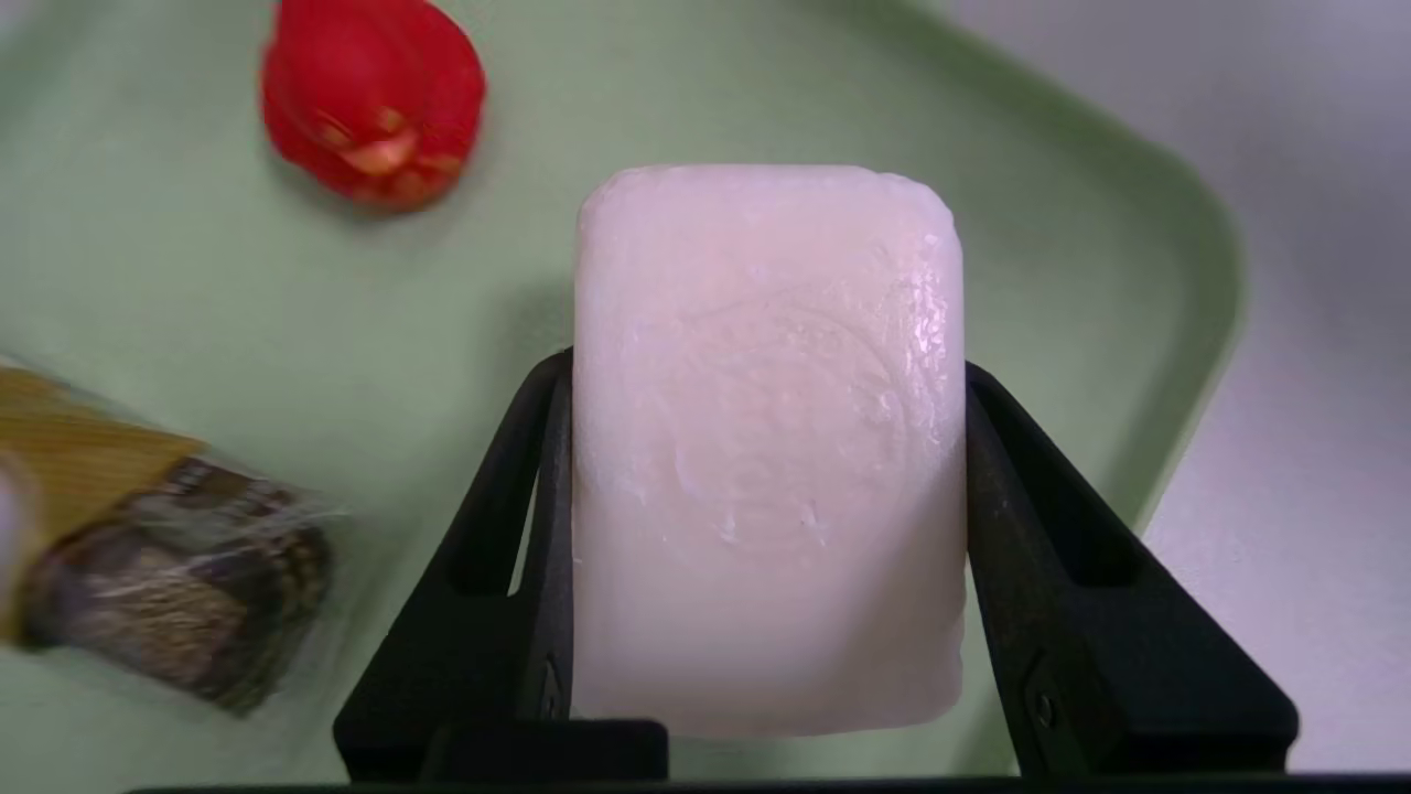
Depth-wise, the green tray @ (1047,221) or the wrapped brown-and-gold snack roll @ (178,597): which comes first? -> the wrapped brown-and-gold snack roll
Edge to edge, how wide is the white soap-like block @ (765,441)? Measure in centimeters. -> approximately 6.2cm
Please, the length of the white soap-like block @ (765,441)? Measure in centimeters. -> approximately 9.0cm
For this image, determine the depth of the white soap-like block @ (765,441). Measure in centimeters. -> approximately 11.0cm
i need the depth for the small red duck @ (374,102)
Measure in centimeters. -> approximately 12.7cm
